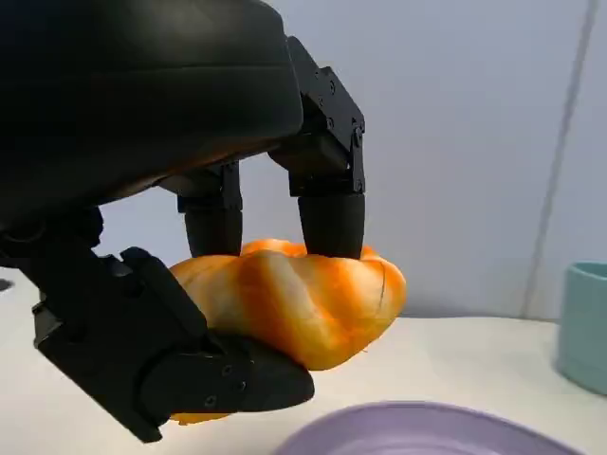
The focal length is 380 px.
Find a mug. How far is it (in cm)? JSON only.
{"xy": [582, 334], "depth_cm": 29.6}
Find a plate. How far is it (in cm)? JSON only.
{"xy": [380, 428], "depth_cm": 21.2}
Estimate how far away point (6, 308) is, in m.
0.361
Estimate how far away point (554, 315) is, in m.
0.434
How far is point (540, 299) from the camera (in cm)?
43.1
